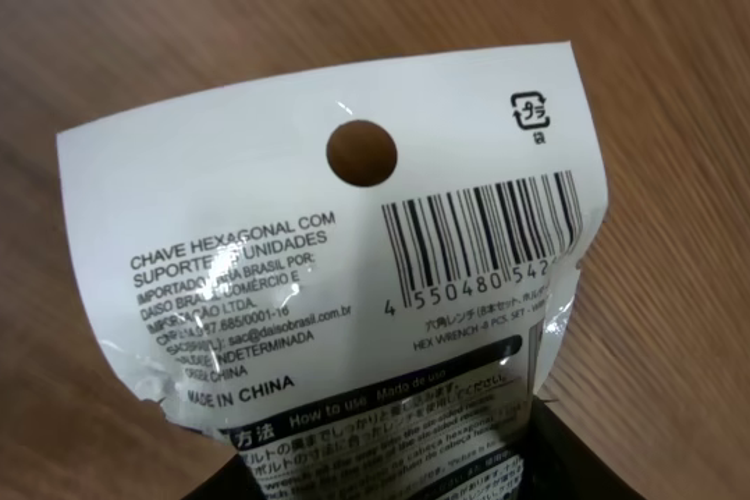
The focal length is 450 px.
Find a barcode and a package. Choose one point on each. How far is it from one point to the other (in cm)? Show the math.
Barcode: pixel (472, 231), depth ~ 6.6 cm
Package: pixel (330, 314), depth ~ 6.0 cm
Difference in the image plane ~ 2.3 cm
Depth difference = 6.6 - 6.0 = 0.6 cm
Distance = sqrt(difference in the image plane**2 + depth difference**2) = sqrt(2.3**2 + 0.6**2) = 2.4 cm
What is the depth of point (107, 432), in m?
0.091
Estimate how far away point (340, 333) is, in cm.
6.1
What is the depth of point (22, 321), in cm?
8.2
